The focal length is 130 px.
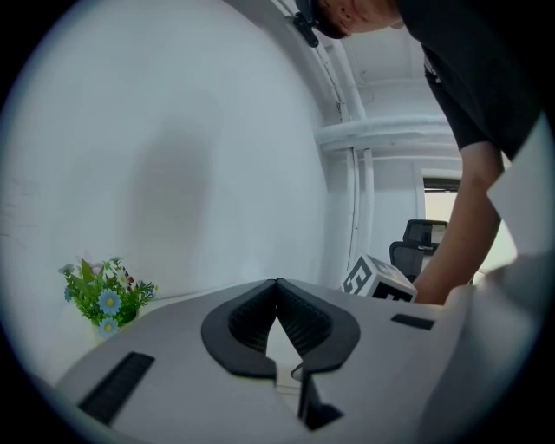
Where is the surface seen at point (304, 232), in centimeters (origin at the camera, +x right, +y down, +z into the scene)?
(22.0, 9.8, 103.7)

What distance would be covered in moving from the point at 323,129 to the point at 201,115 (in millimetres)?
1199

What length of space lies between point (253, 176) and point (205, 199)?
0.26m

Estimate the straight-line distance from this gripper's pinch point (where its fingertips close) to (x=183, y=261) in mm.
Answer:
392

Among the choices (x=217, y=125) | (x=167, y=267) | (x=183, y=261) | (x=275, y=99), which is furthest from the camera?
(x=275, y=99)

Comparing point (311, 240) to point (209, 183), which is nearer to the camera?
point (209, 183)

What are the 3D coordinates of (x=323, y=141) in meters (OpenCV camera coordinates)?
(0.479, -0.816, 1.190)

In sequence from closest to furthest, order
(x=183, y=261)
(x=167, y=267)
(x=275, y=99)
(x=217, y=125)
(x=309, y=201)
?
(x=167, y=267) < (x=183, y=261) < (x=217, y=125) < (x=275, y=99) < (x=309, y=201)

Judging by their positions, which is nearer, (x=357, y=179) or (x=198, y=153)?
(x=198, y=153)

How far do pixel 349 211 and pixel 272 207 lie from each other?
0.86 meters

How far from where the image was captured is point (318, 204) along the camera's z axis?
1264 mm

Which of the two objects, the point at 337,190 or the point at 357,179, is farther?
the point at 337,190

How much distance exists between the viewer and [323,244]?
4.730 ft

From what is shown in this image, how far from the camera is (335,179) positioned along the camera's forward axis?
148.2 centimetres

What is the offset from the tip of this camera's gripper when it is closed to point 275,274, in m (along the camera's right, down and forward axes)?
(-0.021, 0.272, 0.647)

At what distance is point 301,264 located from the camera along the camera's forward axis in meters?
1.02

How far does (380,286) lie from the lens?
102 mm

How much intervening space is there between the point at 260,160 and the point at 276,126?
0.30 metres

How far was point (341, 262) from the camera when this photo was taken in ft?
4.18

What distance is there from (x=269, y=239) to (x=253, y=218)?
0.16m

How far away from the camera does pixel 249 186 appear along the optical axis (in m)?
0.58

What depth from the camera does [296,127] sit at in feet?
2.88

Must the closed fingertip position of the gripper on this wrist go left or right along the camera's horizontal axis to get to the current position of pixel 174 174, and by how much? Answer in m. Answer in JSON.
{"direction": "left", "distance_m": 0.316}

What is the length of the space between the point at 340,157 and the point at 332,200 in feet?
1.85

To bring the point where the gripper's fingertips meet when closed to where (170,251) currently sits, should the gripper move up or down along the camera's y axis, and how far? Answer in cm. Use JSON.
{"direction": "down", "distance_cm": 3.9}

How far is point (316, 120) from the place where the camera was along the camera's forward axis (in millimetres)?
1198

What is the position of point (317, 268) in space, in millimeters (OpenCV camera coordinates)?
(434, 514, 1327)
